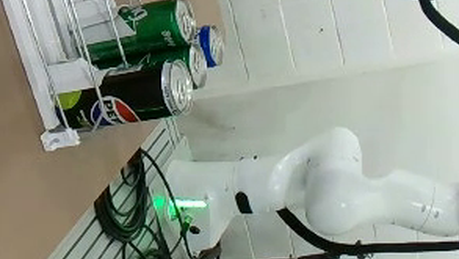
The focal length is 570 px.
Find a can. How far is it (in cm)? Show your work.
Position in the image: (155, 91)
Edge pixels: (61, 108), (191, 85)
Span in the image = √((191 − 61)² + (108 − 85)²) = 132 px
Real span ≈ 13.4 cm
Distance = focal length × real span / span in the image = 570 × 13.4 / 132 = 57.9 cm
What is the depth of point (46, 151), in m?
0.575
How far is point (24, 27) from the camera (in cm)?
55.1
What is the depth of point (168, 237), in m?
1.119
